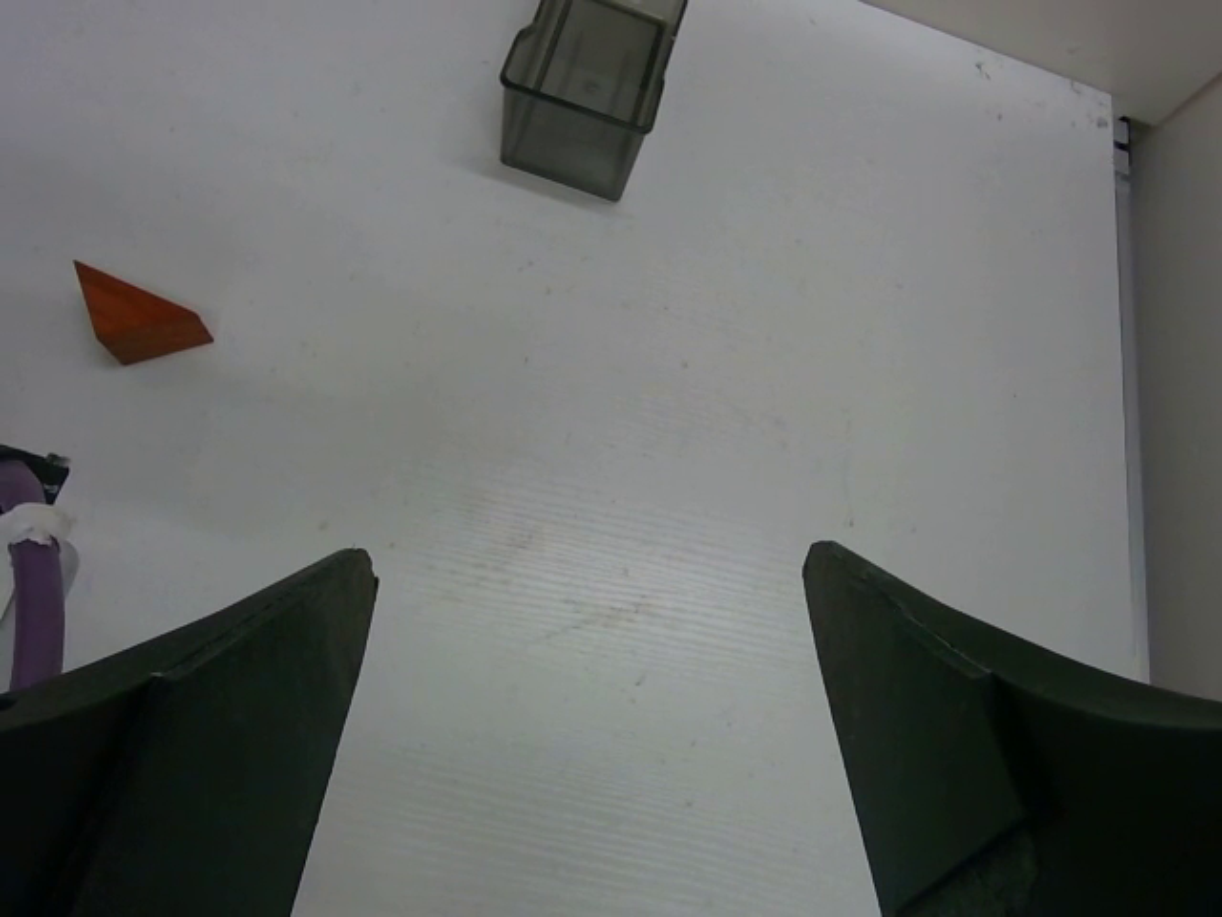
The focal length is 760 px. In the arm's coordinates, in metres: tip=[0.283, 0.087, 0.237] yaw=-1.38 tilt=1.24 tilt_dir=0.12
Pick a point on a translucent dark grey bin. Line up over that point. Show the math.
Translucent dark grey bin: at (583, 71)
Spot straight below the gripper: (510, 670)
Offset right in the image ~ 0.028 m
Offset up in the image ~ 0.338 m
Image right, in the arm's axes = (cos(yaw), sin(yaw)) = (cos(-1.38), sin(-1.38)) = (0.190, -0.982)
Image up, in the arm's axes = (-sin(yaw), cos(yaw)) = (0.982, 0.190)
Move = offset right * image right + offset up * image up = 0.028 * (0.190, -0.982) + 0.338 * (0.982, 0.190) = (0.337, 0.037) m
Target = tip + move = (0.283, 0.087) + (0.337, 0.037) = (0.620, 0.124) m
Distance to move = sqrt(0.337**2 + 0.037**2) = 0.339 m
Already lined up (within 0.02 m)? 0.339 >= 0.02, so no
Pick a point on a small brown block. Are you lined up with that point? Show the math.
Small brown block: at (138, 325)
Spot straight below the gripper: (510, 670)
Offset right in the image ~ -0.172 m
Offset up in the image ~ 0.141 m
Image right, in the arm's axes = (cos(yaw), sin(yaw)) = (cos(-1.38), sin(-1.38)) = (0.190, -0.982)
Image up, in the arm's axes = (-sin(yaw), cos(yaw)) = (0.982, 0.190)
Move = offset right * image right + offset up * image up = -0.172 * (0.190, -0.982) + 0.141 * (0.982, 0.190) = (0.106, 0.196) m
Target = tip + move = (0.283, 0.087) + (0.106, 0.196) = (0.389, 0.283) m
Distance to move = sqrt(0.106**2 + 0.196**2) = 0.223 m
Lined up (within 0.02 m)? 0.223 >= 0.02, so no
